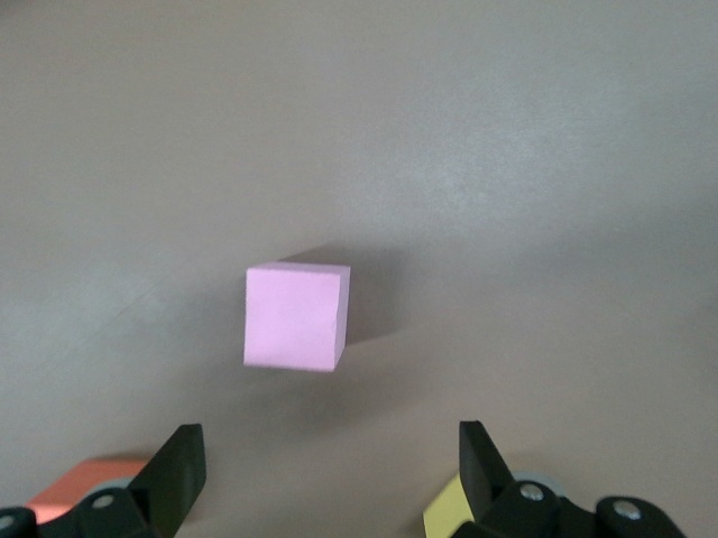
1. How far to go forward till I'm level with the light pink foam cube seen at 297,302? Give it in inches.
4.1 in or so.
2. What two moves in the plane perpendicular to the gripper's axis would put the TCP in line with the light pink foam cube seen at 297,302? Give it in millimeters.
Move the gripper 27 mm left and 29 mm up.
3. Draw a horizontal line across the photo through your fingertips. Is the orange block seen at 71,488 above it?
No.
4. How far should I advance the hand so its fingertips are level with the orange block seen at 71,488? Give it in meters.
Something like 0.145 m.
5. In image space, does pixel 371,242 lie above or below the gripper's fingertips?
Pixel 371,242 appears above the gripper's fingertips in the shot.
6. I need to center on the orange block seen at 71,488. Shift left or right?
Left for the orange block seen at 71,488.
